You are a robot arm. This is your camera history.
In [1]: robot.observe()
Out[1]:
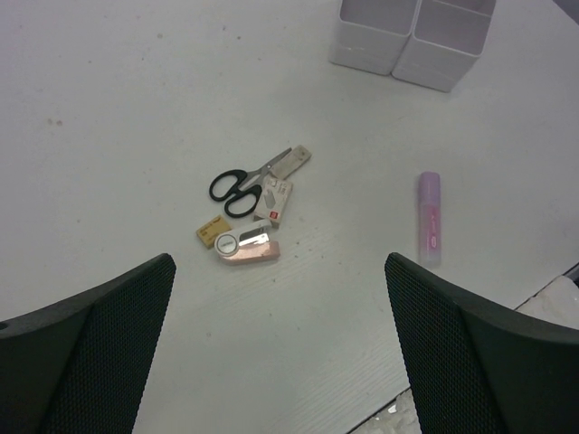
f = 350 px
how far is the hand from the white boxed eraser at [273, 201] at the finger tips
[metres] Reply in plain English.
Distance is 0.252 m.
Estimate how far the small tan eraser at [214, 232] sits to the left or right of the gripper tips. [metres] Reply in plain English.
Something like 0.077 m left.
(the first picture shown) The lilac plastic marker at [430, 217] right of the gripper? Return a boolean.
true
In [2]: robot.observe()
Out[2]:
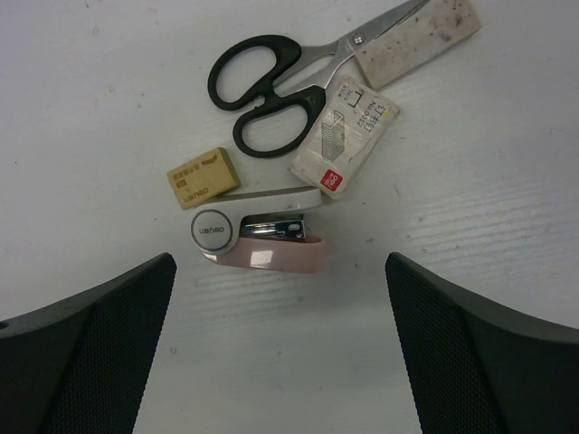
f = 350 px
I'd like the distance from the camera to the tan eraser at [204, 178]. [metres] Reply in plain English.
0.180 m from the camera.
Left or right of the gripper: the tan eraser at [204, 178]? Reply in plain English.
Should be left.
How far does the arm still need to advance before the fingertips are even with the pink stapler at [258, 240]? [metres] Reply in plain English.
0.026 m.
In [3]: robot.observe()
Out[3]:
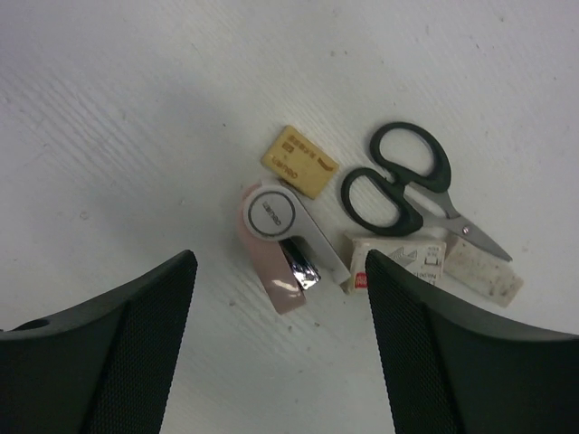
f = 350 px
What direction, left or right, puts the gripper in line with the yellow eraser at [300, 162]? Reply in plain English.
Looks like right.
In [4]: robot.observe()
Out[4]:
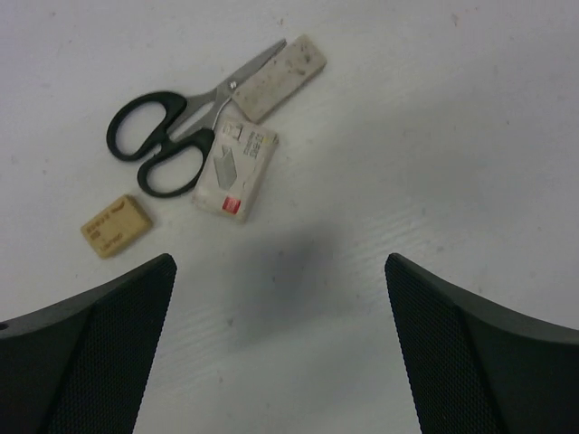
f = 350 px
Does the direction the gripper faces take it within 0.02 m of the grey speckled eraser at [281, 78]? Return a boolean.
false
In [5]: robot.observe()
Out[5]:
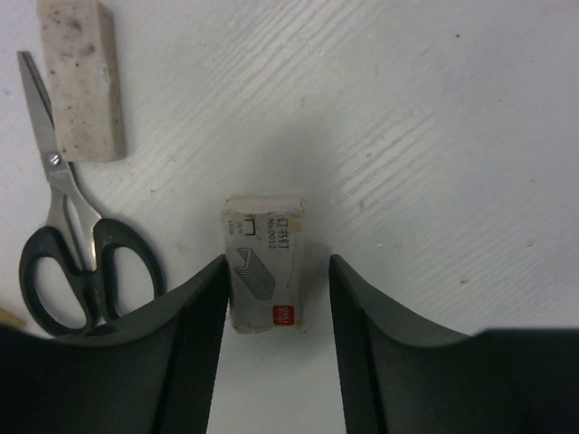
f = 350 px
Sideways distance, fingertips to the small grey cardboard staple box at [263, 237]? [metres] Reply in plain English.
0.004 m left, roughly.
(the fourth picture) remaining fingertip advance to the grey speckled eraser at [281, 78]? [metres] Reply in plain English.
0.108 m more.
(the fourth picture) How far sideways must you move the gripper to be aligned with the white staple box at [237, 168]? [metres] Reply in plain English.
0.022 m left, approximately.
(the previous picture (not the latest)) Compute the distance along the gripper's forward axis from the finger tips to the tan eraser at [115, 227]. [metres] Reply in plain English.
0.045 m in the pointing direction.
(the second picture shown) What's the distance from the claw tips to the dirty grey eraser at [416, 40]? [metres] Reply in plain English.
The dirty grey eraser at [416, 40] is 0.125 m away.
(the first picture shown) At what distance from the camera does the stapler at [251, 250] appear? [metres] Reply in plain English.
It's roughly 0.366 m from the lens.
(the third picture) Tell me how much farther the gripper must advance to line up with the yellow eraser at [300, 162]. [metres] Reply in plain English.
Around 0.052 m to go.
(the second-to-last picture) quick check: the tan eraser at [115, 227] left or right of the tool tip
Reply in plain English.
Hmm, left.
